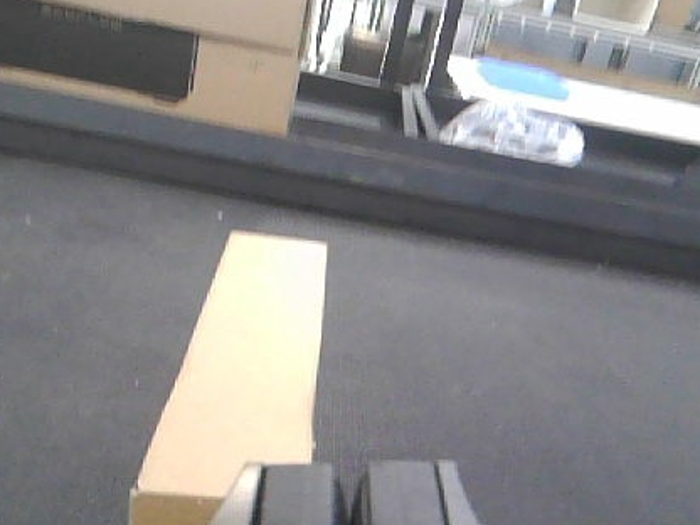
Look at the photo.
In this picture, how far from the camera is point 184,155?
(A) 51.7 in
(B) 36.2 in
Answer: (B) 36.2 in
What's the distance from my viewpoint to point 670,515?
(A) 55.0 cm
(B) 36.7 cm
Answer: (A) 55.0 cm
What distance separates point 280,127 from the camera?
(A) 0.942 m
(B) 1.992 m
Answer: (A) 0.942 m
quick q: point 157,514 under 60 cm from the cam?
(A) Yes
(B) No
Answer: (A) Yes
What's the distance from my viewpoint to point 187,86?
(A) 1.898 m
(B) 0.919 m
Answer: (B) 0.919 m
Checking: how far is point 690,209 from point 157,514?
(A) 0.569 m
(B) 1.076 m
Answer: (B) 1.076 m
